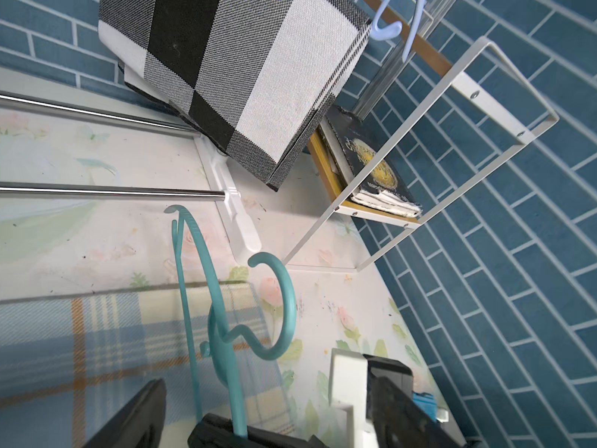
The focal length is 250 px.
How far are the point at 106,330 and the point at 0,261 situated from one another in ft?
0.450

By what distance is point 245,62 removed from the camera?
0.302 meters

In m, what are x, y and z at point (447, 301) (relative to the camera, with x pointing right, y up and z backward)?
(0.305, -0.154, -0.557)

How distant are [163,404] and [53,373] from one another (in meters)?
0.220

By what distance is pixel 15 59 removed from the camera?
0.387 metres

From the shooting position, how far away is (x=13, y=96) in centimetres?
32.1

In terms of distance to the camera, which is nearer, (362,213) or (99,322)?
(99,322)

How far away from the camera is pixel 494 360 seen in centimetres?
49.3

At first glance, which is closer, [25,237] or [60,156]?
[25,237]

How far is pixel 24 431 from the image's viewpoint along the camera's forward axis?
6.51 inches

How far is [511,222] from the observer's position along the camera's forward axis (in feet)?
1.610

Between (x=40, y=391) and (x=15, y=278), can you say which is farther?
(x=15, y=278)

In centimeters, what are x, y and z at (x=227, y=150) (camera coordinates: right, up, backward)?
(-10.7, 10.0, -36.5)

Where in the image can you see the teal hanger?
(291, 305)

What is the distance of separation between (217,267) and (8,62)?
19.33 inches

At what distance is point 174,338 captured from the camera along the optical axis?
0.280 meters

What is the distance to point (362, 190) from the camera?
35.5 centimetres

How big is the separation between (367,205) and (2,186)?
47.1cm
